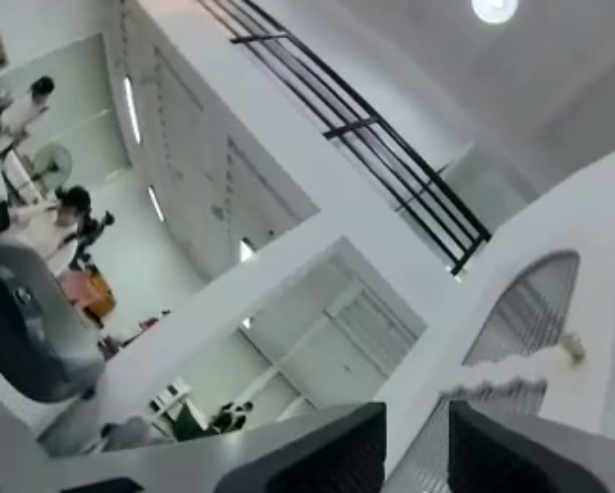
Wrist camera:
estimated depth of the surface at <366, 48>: 373 centimeters.
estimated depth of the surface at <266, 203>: 300 centimeters.
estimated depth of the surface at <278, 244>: 167 centimeters.
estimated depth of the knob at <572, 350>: 16 centimeters.
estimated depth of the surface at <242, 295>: 151 centimeters.
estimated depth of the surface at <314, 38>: 359 centimeters.
